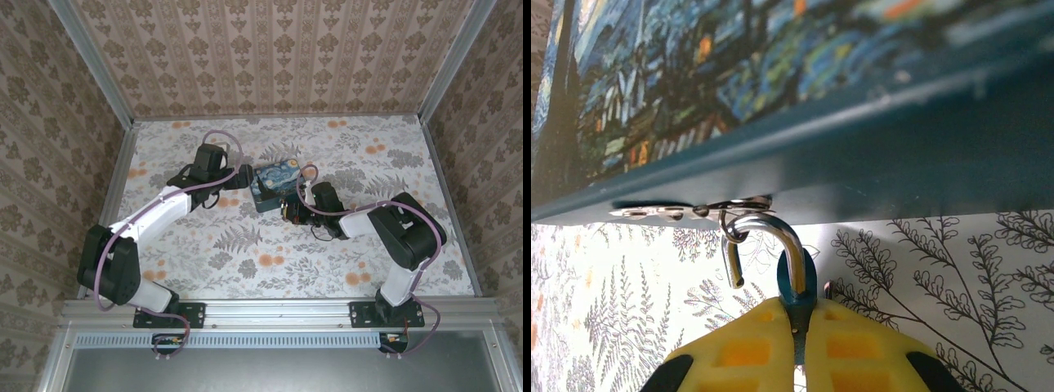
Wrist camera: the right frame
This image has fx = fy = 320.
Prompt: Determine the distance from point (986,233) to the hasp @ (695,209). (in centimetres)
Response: 7.2 cm

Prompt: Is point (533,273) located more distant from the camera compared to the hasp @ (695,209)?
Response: yes

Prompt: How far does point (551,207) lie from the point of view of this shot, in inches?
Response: 3.2 in

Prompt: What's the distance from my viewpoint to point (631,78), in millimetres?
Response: 63 mm

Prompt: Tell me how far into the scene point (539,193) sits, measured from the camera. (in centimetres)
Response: 9.0 cm

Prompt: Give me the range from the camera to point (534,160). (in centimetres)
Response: 10.2 cm

